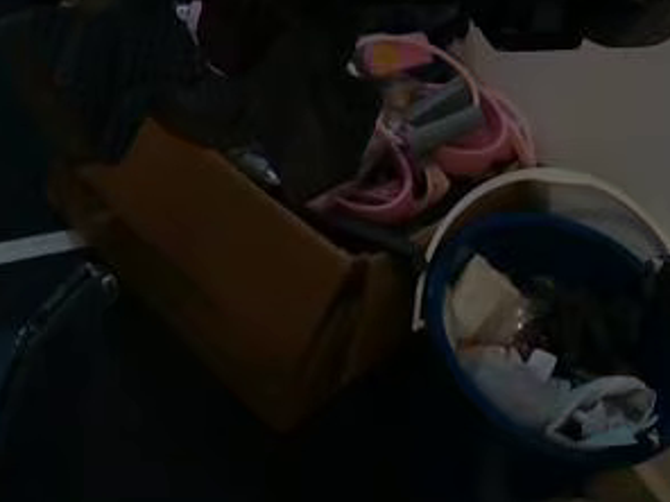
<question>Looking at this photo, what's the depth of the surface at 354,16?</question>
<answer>Roughly 0.215 m.</answer>
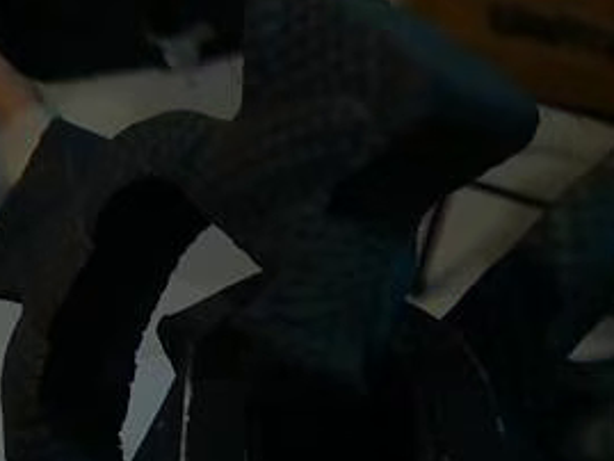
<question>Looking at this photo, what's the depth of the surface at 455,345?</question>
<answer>Roughly 0.089 m.</answer>
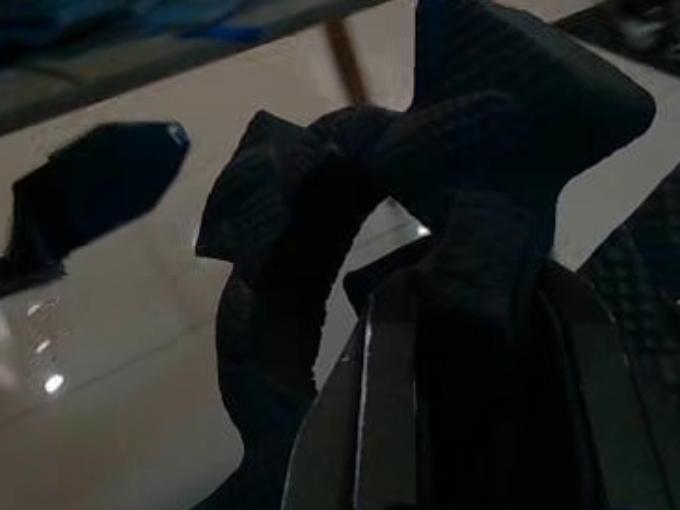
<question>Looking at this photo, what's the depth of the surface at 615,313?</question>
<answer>Roughly 0.105 m.</answer>
